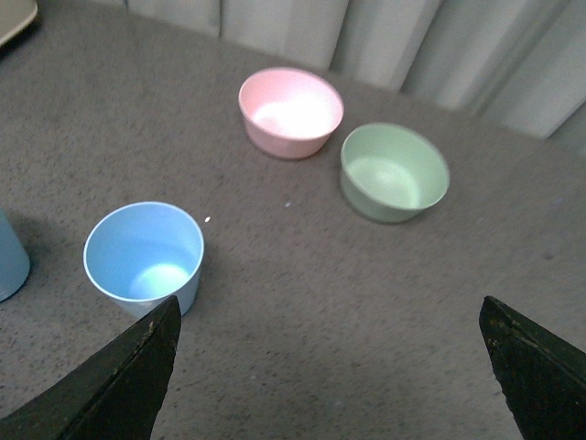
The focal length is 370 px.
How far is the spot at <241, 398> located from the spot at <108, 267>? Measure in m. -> 0.141 metres.
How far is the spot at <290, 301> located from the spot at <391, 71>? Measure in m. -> 0.380 metres.
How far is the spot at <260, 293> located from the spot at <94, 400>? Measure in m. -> 0.267 metres.
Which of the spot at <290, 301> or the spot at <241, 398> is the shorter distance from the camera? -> The spot at <241, 398>.
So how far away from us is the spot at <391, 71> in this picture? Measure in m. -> 0.526 metres.
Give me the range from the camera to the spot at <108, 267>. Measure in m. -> 0.269 metres.
